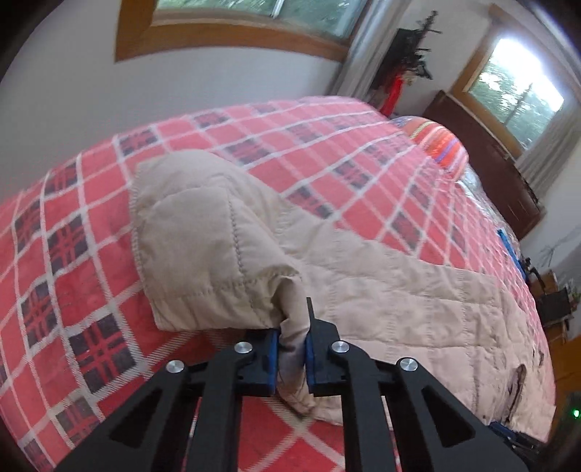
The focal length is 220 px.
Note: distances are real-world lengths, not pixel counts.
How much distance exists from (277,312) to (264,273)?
18mm

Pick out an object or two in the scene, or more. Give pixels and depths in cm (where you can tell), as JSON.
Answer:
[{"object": "dark wooden headboard", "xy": [490, 174]}, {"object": "red plaid cover", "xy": [73, 254]}, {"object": "orange striped pillow", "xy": [441, 145], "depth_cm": 89.9}]

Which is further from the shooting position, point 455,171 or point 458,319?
point 455,171

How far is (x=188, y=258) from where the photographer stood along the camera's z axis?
0.092 metres

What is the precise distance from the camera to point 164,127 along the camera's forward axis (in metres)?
0.194

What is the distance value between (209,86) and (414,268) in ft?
3.510

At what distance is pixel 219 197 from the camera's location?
10.3 cm

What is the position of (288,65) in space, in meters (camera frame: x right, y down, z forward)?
(-0.014, -1.013, 0.940)

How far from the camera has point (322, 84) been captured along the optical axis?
121.6cm

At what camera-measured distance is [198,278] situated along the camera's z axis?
9.0cm

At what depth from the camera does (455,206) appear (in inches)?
12.36

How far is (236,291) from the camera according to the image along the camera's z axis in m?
0.089

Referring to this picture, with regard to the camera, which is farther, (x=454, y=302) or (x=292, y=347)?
(x=454, y=302)

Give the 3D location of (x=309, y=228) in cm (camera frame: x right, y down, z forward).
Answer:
(1.5, -1.4, 17.3)

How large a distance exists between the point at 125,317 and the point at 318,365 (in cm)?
11.0

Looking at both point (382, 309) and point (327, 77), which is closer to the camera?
point (382, 309)

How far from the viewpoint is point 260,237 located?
0.325 feet

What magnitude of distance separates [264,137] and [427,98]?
96.29 inches
